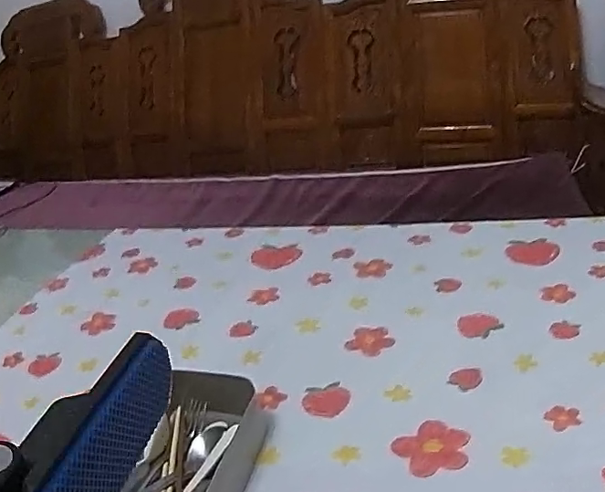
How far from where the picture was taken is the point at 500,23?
1340 mm

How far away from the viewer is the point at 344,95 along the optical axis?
4.988 ft

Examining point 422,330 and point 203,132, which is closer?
point 422,330

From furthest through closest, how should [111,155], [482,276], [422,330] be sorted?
[111,155] > [482,276] > [422,330]

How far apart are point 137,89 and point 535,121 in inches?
48.45

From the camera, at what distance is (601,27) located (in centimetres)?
129.4

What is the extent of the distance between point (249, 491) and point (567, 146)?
124.5 centimetres

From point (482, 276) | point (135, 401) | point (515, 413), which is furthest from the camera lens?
point (482, 276)

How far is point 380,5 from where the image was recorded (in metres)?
1.435

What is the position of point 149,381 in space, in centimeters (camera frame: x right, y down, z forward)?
(-3.2, 2.7, 10.9)

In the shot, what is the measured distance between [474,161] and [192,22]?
37.25 inches

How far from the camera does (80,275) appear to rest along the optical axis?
36.11 inches

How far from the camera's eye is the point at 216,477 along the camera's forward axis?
0.420 metres

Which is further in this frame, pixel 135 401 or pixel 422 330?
pixel 422 330

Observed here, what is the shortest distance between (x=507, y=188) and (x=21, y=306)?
104.2 centimetres

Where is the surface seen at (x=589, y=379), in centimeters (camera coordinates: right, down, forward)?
(28.1, 14.1, 50.1)

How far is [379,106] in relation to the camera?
1.493 m

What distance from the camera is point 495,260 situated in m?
0.754

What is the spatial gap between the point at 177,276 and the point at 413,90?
89.9 cm

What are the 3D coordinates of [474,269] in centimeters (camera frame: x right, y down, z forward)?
(23.3, 3.5, 74.1)

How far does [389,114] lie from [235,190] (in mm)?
465

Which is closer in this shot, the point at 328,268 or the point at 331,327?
the point at 331,327

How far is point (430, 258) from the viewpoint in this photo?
792 mm
